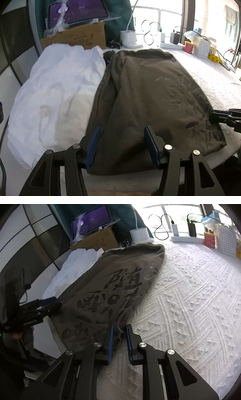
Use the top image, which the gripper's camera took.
- How far would I have to move to get from the crumpled white garment @ x=58, y=95 to the cardboard box @ x=84, y=36 in a straight line? No need to be exact.
- ~11 in
- depth from camera for the cardboard box @ x=84, y=36
No need to be exact.
- ~12 in
- How much distance separates the camera from the crumpled white garment @ x=58, y=95? No need to be exact.
- ~7 in
- Need to know the nearer one: the olive shirt @ x=147, y=95 or the spot at pixel x=192, y=153.
- The spot at pixel x=192, y=153
- Tell me which of the spot at pixel x=169, y=136 and the spot at pixel x=104, y=17 is more distant from the lens.
- The spot at pixel x=104, y=17
